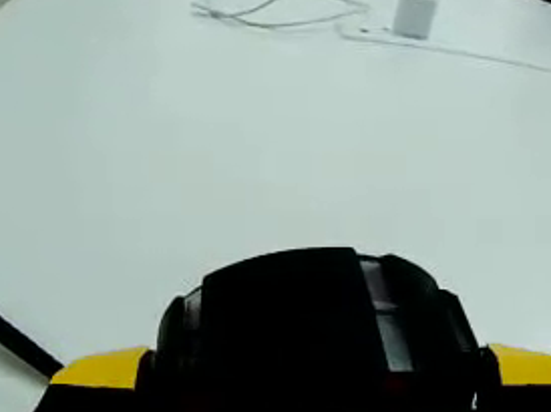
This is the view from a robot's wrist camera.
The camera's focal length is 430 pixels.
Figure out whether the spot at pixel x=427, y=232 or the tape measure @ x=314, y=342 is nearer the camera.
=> It looks like the tape measure @ x=314, y=342 is nearer.
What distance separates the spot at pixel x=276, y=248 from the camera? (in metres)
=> That's 0.205 m.
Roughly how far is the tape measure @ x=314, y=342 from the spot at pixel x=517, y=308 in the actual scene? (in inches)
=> It's about 6.2 in.
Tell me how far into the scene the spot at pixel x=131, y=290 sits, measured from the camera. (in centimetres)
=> 17.8 cm.
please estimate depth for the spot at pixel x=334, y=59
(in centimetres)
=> Approximately 37.9 cm.
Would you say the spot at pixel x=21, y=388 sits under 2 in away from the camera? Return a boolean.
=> false
